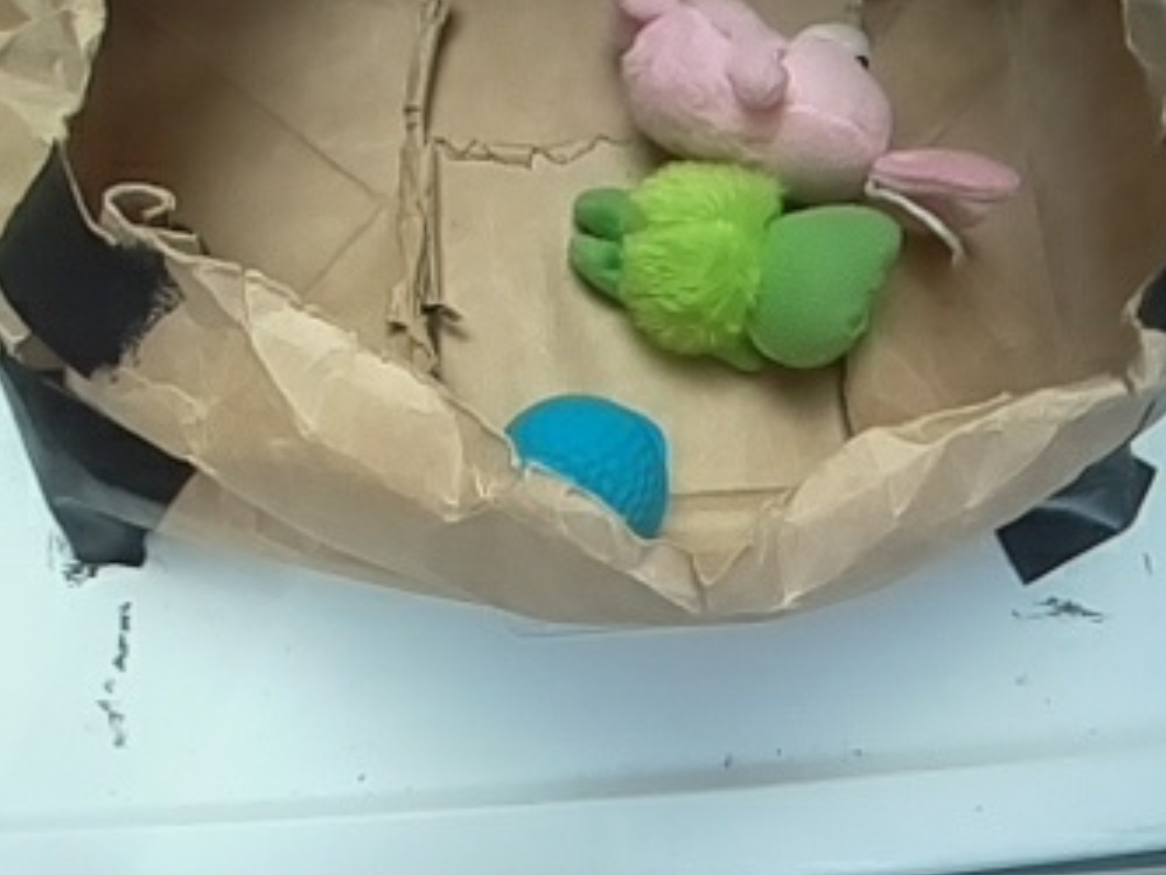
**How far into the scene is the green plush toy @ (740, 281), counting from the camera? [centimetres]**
25.6 cm

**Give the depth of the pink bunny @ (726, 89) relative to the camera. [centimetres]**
25.3 cm

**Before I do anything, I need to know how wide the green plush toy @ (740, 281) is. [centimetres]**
4.3 cm

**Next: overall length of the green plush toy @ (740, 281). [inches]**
2.9 in

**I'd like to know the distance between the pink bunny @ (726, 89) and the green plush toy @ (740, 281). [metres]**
0.043 m

